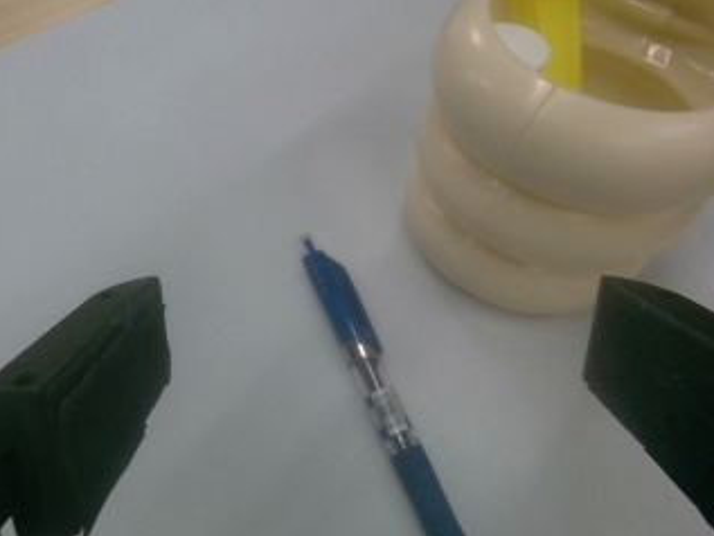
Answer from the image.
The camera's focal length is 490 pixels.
Q1. is the spot at [386, 197] further away than 100 millimeters from cam
(Y/N)
A1. Y

Q2. depth from camera for the spot at [50, 208]
Use a full sentence.
A2. Along the camera's viewing axis, the spot at [50, 208] is 217 millimeters out.

Q3. Can you tell how far the spot at [287, 52] is from the camera? Use a full sentence.
A3. The camera sees the spot at [287, 52] at a depth of 289 millimeters.

Q4. Between the spot at [444, 336] and the spot at [100, 68], how far is it? Use a full sentence.
A4. Going straight from the spot at [100, 68] to the spot at [444, 336] covers 245 millimeters.

Q5. please estimate depth for the spot at [444, 336]
Use a full sentence.
A5. The depth of the spot at [444, 336] is 197 millimeters.

